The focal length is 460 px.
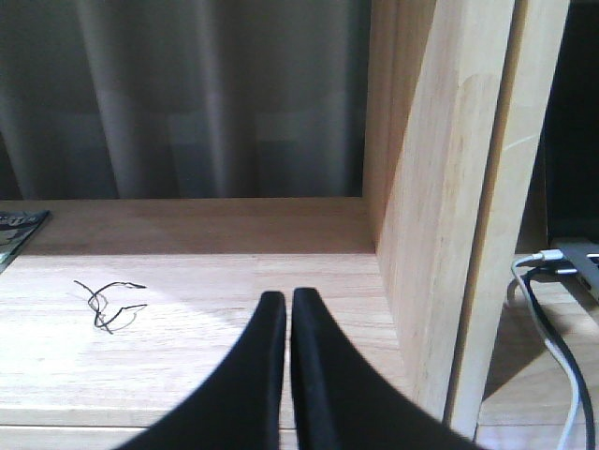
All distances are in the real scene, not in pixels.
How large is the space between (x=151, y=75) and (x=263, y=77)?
137 mm

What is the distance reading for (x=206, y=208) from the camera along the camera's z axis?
519mm

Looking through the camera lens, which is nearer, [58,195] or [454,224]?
[454,224]

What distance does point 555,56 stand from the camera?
0.629ft

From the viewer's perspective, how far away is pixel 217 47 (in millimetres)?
551

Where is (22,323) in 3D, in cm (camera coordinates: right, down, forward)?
(-20.0, 9.0, 35.1)

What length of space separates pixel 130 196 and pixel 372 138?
0.337 m

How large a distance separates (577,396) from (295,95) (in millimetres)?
425

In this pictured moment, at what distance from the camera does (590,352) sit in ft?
1.063

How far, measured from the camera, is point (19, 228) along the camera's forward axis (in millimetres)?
484

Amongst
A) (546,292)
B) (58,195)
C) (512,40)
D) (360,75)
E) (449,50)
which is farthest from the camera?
(58,195)

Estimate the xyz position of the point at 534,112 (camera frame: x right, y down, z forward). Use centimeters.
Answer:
(10.6, -4.0, 20.1)

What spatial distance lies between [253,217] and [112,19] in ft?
0.920

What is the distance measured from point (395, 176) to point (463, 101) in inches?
5.70

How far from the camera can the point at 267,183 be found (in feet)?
2.063

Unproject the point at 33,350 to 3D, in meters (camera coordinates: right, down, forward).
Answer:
(-0.179, 0.102, 0.327)

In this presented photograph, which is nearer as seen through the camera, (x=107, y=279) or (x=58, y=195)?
(x=107, y=279)

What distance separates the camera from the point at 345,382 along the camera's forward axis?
75 mm

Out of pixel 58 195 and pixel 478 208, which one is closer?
pixel 478 208

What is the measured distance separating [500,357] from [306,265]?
16.7 centimetres

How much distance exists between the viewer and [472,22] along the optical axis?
186mm

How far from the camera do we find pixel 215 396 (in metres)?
0.072

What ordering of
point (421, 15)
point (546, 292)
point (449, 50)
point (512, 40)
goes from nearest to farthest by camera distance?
point (512, 40) < point (449, 50) < point (421, 15) < point (546, 292)
